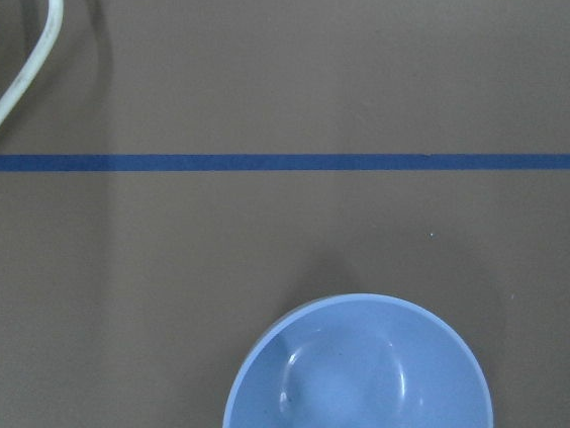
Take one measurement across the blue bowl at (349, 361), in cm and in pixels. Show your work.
Real size: about 12.3 cm
Edges: (245, 361), (476, 361)
Size in the image = 476 - 245 = 231 px
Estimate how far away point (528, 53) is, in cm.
30.5
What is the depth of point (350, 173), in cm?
29.2
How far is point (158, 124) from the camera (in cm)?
28.0
